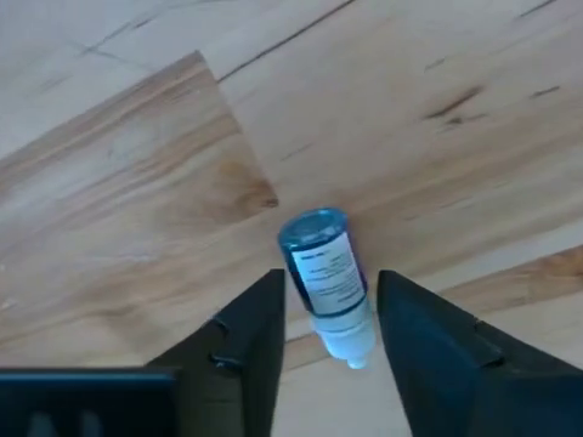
How far is the small food coloring bottle @ column 323, row 273 from where the picture was taken in cm?
roughly 10.3 cm
Quick one: the spot at column 273, row 244 nearer the lens than the spot at column 527, row 95? Reply YES or NO.
NO
How far away does the spot at column 255, row 418 sit from the point where this was shot in cm?
roughly 6.8 cm
